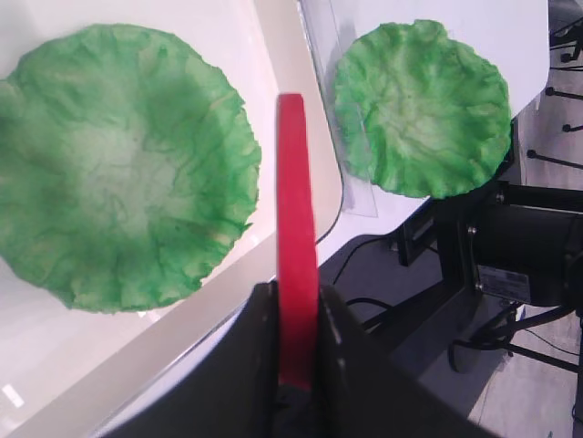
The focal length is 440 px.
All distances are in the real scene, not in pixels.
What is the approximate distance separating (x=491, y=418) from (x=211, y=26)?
3667mm

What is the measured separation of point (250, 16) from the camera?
0.820ft

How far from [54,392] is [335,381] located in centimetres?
17.5

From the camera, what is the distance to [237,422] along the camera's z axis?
2.39 inches

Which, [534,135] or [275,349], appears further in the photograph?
[534,135]

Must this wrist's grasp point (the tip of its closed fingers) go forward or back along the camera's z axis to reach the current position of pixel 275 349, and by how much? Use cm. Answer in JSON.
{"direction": "back", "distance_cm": 2.4}

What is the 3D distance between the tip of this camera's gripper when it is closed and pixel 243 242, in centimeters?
14.5

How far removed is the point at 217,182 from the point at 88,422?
4.61 inches

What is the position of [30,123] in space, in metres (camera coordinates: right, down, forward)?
(-0.093, -0.027, 0.160)

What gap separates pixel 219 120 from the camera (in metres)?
0.214

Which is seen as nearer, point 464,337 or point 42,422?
point 42,422

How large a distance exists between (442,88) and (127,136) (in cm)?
18.5

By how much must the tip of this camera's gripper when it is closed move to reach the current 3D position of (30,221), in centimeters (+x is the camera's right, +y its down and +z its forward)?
(-9.6, -2.0, 4.2)

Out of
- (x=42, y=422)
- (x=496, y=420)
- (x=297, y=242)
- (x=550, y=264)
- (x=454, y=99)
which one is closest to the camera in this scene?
(x=297, y=242)

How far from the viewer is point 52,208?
0.553 feet

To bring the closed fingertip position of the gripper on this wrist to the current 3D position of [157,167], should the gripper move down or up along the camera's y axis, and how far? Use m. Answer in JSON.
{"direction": "up", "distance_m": 0.042}

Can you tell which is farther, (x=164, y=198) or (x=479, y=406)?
(x=479, y=406)

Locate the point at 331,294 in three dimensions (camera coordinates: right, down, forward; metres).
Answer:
(0.009, 0.023, 0.108)

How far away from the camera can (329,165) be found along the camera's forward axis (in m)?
0.281

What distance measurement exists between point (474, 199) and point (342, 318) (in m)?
0.405

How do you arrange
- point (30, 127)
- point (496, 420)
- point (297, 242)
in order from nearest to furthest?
point (297, 242)
point (30, 127)
point (496, 420)

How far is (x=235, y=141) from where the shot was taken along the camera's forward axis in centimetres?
22.2

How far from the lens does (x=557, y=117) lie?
348.5 cm

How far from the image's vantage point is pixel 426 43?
0.262 m

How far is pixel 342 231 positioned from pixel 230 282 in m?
0.111

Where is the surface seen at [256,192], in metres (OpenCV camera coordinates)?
(-0.019, -0.003, 0.234)

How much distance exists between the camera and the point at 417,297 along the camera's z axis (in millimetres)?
495
